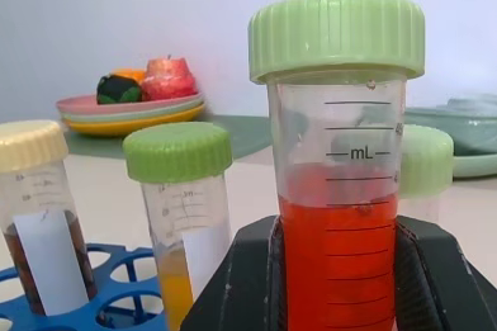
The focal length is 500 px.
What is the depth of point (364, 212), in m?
0.089
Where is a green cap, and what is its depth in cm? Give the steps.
Location: (169, 151)
Opposite edges: (126, 159), (230, 146)
Apparent span = sqrt((230 - 126)**2 + (159 - 146)**2) = 105 px
Real span ~ 3.2 cm
Depth = focal length * real span / apparent span = 500 * 3.2 / 105 = 15.2 cm
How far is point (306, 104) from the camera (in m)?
0.085
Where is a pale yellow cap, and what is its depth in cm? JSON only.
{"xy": [17, 145], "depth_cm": 17.0}
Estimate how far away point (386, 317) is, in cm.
9.9
